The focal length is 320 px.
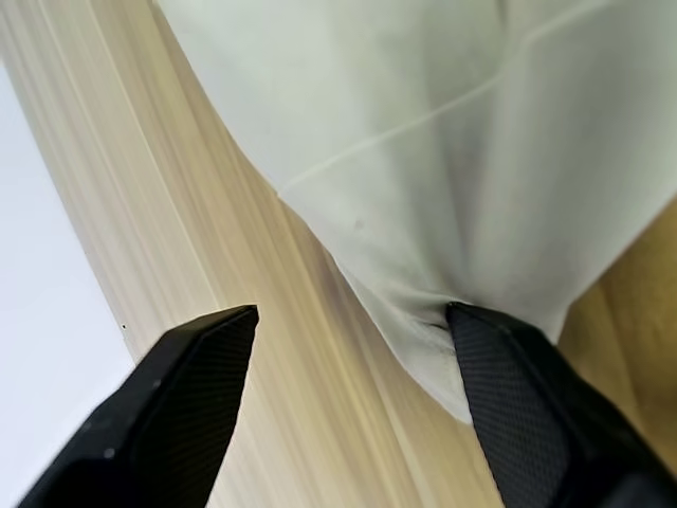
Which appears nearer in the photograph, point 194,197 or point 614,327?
point 614,327

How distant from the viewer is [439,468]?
12.2cm

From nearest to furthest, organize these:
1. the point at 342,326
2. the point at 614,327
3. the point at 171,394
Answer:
the point at 171,394 → the point at 614,327 → the point at 342,326

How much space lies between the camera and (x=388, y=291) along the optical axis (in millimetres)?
94

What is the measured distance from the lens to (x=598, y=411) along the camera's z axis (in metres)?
0.053

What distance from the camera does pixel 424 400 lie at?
4.63 inches

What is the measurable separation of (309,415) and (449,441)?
0.079 meters

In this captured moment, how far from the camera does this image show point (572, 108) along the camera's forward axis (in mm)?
73

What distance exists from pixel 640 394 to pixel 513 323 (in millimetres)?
43

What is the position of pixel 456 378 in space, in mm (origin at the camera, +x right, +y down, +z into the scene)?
(33, 30, 93)

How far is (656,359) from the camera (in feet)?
0.246

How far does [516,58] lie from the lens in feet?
0.249

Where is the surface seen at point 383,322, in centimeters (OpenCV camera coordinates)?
(1.2, 1.5, 10.0)

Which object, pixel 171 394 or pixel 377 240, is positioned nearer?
pixel 171 394

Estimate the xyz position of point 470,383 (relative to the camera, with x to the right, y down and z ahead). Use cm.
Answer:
(3.1, 2.6, 7.9)

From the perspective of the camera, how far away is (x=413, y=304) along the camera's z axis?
9.2 centimetres

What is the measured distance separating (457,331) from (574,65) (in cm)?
6.6

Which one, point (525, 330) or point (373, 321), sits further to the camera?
point (373, 321)

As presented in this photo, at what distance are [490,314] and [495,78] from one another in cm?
5.7

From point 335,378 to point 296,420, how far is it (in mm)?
50

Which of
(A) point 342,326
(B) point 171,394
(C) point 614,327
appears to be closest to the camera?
(B) point 171,394

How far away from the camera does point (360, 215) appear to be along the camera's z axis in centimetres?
8.9
